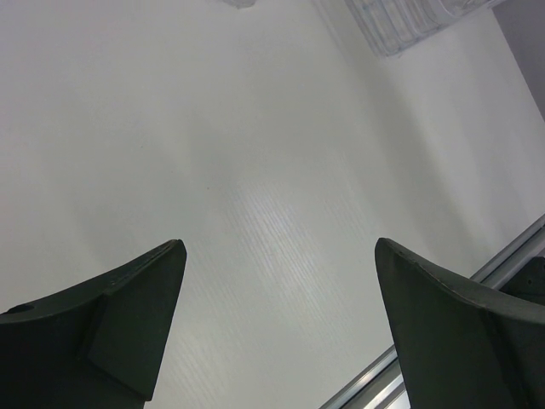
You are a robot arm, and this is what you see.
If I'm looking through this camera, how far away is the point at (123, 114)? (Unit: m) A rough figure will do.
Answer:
Roughly 0.31 m.
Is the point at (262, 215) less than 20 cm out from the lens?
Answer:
No.
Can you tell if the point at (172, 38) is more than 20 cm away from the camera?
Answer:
Yes.
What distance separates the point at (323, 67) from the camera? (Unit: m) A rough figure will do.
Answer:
Roughly 0.39 m.
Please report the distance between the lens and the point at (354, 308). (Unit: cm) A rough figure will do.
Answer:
Roughly 37 cm.
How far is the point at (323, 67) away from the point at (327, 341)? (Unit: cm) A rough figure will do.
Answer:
Roughly 31 cm.
